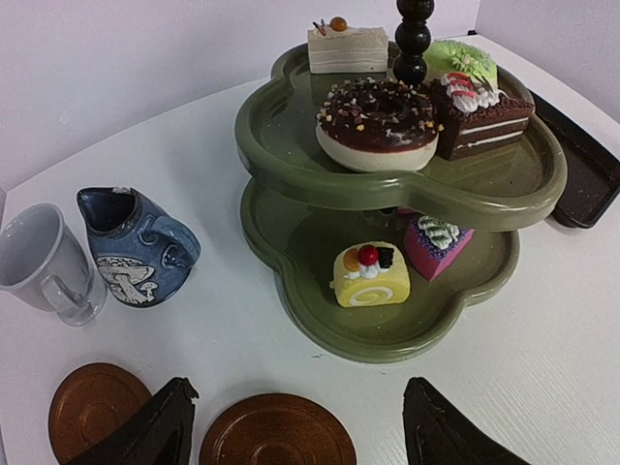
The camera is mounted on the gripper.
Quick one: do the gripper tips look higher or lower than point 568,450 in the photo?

The gripper tips are higher in the photo.

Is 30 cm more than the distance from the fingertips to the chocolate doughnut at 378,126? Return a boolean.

true

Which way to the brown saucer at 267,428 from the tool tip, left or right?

Looks like left.

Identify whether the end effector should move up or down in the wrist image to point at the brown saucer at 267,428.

Camera frame says down.

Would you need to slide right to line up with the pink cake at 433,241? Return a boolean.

true

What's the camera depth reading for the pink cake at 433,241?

Depth: 25.8 cm.

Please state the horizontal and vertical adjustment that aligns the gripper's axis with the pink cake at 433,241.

You'd move 11.0 cm to the right and 3.4 cm down.

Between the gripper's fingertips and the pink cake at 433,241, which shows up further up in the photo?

The pink cake at 433,241 is further up in the photo.

